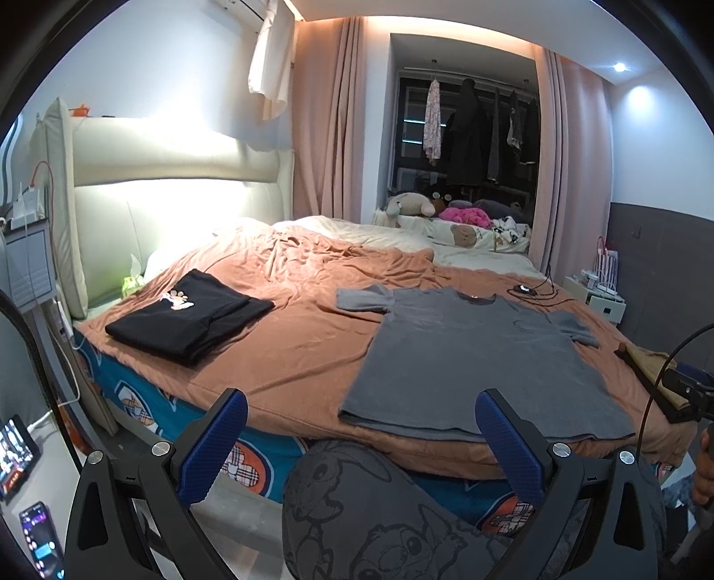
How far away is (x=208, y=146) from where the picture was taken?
100.4 cm

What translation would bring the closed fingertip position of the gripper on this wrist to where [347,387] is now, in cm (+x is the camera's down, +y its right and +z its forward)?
(8.8, -1.8, 28.9)

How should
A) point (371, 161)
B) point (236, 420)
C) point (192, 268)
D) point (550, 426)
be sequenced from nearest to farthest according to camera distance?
point (236, 420), point (550, 426), point (192, 268), point (371, 161)

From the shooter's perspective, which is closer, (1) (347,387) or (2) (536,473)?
(2) (536,473)

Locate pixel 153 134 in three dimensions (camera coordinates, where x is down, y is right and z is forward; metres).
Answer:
(-0.711, -0.833, 0.700)

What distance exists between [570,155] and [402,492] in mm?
2318

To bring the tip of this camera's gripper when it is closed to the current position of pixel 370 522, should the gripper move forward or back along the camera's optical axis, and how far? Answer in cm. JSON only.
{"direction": "forward", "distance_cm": 7.0}

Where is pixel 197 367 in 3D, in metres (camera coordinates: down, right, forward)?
(0.098, -0.271, 0.397)

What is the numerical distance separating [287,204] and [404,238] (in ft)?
3.063

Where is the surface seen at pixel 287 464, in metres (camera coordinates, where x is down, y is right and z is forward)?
(0.266, -0.122, 0.404)

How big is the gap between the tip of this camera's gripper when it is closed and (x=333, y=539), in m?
0.190

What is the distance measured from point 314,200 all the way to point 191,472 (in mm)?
1959

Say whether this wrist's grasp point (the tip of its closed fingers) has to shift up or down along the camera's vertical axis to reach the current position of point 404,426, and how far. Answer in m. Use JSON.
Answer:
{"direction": "down", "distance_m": 0.121}

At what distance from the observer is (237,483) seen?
416 mm

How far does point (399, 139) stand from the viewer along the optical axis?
8.484 feet

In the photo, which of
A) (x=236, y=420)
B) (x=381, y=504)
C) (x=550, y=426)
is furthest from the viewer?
(x=550, y=426)

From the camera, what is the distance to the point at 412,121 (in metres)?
2.470

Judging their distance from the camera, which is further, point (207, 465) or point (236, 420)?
point (236, 420)

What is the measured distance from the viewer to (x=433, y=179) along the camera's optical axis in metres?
2.508

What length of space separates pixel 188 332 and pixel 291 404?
0.764ft

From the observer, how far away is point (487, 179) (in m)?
1.931

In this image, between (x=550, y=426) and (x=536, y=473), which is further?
(x=550, y=426)

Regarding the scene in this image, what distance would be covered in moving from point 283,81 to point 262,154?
0.522 meters

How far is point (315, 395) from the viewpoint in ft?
1.277

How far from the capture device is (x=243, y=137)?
4.437 ft

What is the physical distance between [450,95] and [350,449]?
2.995m

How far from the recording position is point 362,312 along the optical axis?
2.378 ft
